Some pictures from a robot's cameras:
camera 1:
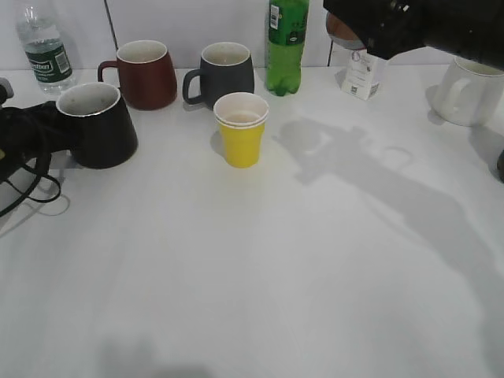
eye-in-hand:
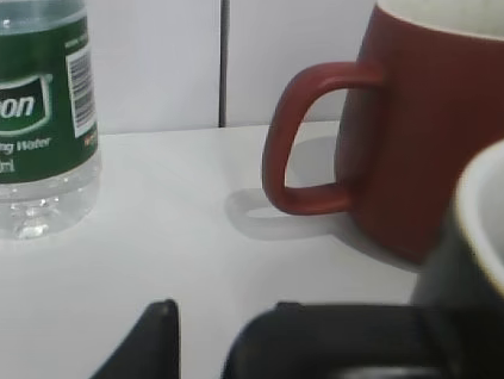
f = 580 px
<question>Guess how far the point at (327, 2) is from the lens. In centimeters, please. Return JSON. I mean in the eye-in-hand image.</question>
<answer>{"estimate_cm": 30.5}</answer>
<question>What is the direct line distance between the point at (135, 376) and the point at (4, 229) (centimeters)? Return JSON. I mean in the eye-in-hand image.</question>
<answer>{"estimate_cm": 15.2}</answer>
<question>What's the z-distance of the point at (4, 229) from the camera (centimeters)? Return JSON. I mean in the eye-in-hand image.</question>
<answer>{"estimate_cm": 21.7}</answer>
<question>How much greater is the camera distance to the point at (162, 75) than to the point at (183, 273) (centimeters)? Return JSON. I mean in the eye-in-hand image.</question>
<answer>{"estimate_cm": 9.2}</answer>
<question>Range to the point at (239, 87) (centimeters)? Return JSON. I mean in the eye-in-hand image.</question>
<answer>{"estimate_cm": 31.7}</answer>
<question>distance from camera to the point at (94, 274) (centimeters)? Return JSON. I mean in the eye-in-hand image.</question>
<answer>{"estimate_cm": 20.5}</answer>
